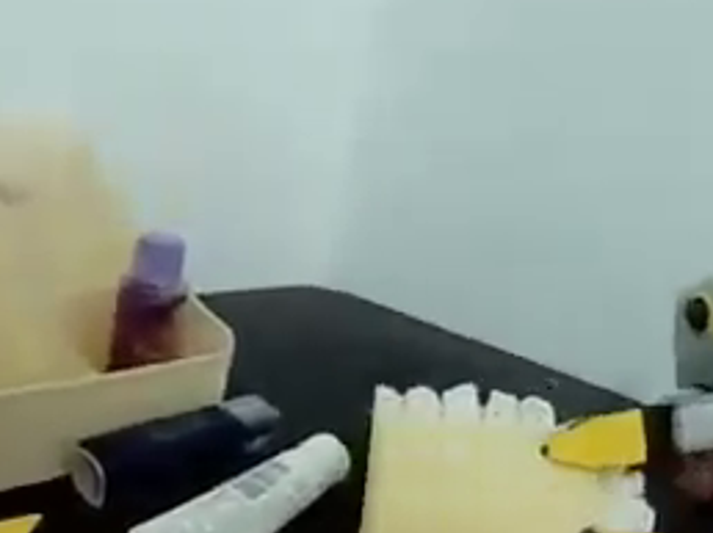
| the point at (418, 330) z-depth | 633 millimeters. |
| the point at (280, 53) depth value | 565 millimeters. |
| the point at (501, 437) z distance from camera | 269 millimeters. |
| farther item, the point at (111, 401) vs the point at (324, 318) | The point at (324, 318). |
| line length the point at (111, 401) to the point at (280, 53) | 423 millimeters. |
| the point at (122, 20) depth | 417 millimeters. |
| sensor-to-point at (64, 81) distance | 395 millimeters. |
